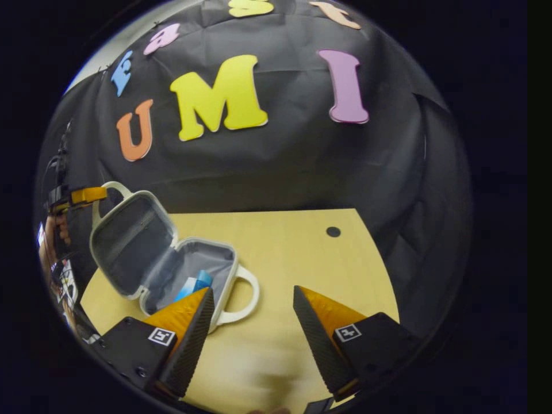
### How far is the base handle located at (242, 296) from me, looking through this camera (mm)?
approximately 401 millimetres

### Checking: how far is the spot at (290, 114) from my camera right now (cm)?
approximately 54.3 centimetres

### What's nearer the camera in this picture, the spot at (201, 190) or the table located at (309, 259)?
the table located at (309, 259)

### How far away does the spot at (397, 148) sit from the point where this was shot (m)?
approximately 0.595 metres

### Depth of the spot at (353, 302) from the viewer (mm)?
approximately 348 millimetres

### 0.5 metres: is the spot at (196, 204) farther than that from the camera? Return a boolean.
true

